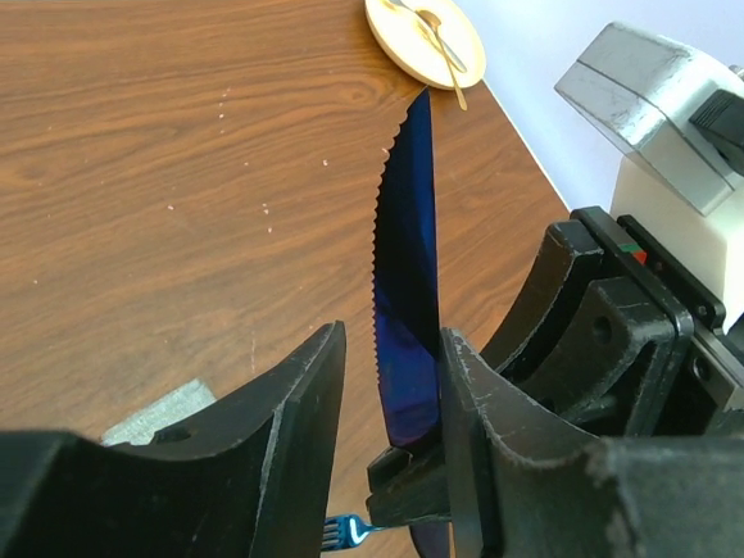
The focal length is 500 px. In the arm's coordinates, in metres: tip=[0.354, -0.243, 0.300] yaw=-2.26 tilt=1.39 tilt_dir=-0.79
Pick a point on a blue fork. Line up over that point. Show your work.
Blue fork: pixel (346, 531)
Going straight down, the gripper lands at: (391, 336)
Offset right in the image ≈ 0.120 m (as if seen from straight overhead; perspective puts the point's pixel left of the landing spot)
Offset up in the image ≈ -0.047 m
Image right, in the arm's axes = (cos(yaw), sin(yaw)) = (cos(-2.26), sin(-2.26)) = (-0.636, -0.772)
Image up, in the arm's axes = (-sin(yaw), cos(yaw)) = (0.772, -0.636)
Move = offset right · image right + offset up · image up = 0.120 · (-0.636, -0.772) + (-0.047) · (0.772, -0.636) = (-0.113, -0.063) m
Goal = tip + move = (0.354, -0.243) + (-0.113, -0.063) = (0.241, -0.306) m
Distance to move = √((-0.113)² + (-0.063)²) = 0.129 m
Lined up before the move (within 0.02 m)? 0.129 ≥ 0.02, so no
